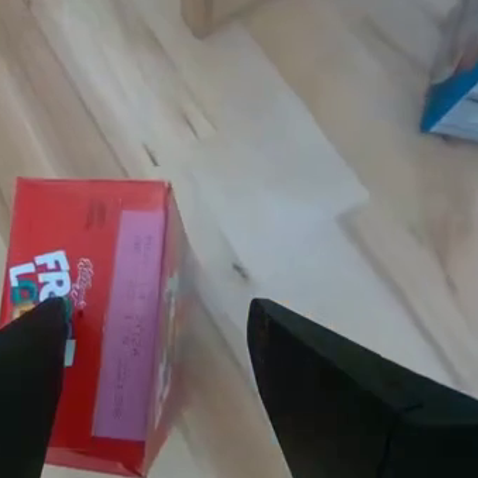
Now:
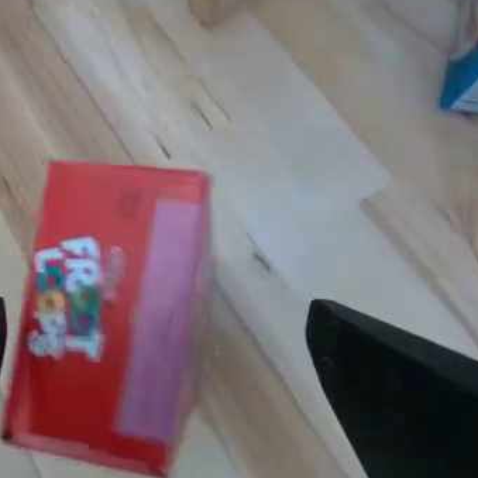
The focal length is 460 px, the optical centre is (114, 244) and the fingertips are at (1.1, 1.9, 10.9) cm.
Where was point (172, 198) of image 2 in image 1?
[137, 210]
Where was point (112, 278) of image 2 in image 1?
[82, 289]
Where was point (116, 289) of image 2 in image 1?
[86, 299]
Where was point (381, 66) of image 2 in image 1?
[366, 86]
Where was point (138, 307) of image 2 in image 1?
[108, 315]
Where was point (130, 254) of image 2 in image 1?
[98, 265]
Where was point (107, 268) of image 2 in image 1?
[77, 279]
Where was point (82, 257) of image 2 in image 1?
[54, 270]
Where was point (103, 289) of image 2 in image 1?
[74, 299]
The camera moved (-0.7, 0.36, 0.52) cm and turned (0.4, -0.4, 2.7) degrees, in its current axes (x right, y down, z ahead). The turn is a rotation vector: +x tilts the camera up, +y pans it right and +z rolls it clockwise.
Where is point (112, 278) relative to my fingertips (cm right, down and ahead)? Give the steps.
Match in image 1: (82, 289)
Lens distortion: small
Corrected for the turn = (82, 289) rotated by (-0.4, 0.4, -2.7) degrees = (87, 294)
Parallax in x = 87 - 112 = -25 px
Pixels from centre = 87 - 114 = -27 px
Depth = (focal length * move right - pixels from centre * move ahead) / parallax = (460 * (-0.7) - (-27) * 0.52) / (-25) = (-322 - (-14.04)) / (-25) = -307.96 / (-25) = 12.3 cm
Right of the camera = (x - centre x) * depth / focal length = (112 - 114) * 12.3 / 460 = -0.1 cm
Down from the camera = (y - centre y) * depth / focal length = (278 - 244) * 12.3 / 460 = 0.9 cm
From the fingertips = (right, down, depth) - fingertips = (-0.1, 0.9, 12.3) - (1.1, 1.9, 10.9) = (-1.2, -1.0, 1.4) cm
Is that point where the fingertips would close? no
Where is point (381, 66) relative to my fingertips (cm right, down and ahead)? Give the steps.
Match in image 1: (366, 86)
Lens distortion: small
Corrected for the turn = (366, 86) rotated by (-0.4, 0.4, -2.7) degrees = (362, 77)
Parallax in x = 362 - 381 = -19 px
Pixels from centre = 362 - 114 = 248 px
Depth = (focal length * move right - pixels from centre * move ahead) / parallax = (460 * (-0.7) - 248 * 0.52) / (-19) = (-322 - 128.96) / (-19) = -450.96 / (-19) = 23.7 cm
Right of the camera = (x - centre x) * depth / focal length = (381 - 114) * 23.7 / 460 = 13.8 cm
Down from the camera = (y - centre y) * depth / focal length = (66 - 244) * 23.7 / 460 = -9.2 cm
From the fingertips = (right, down, depth) - fingertips = (13.8, -9.2, 23.7) - (1.1, 1.9, 10.9) = (12.7, -11.1, 12.8) cm
Is that point where the fingertips would close? no
